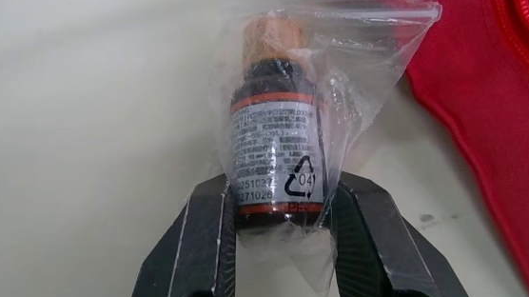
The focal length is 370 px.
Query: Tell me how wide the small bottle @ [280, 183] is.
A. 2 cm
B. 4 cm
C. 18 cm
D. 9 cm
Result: A.
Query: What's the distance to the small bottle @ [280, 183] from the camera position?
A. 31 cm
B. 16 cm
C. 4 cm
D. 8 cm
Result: D.
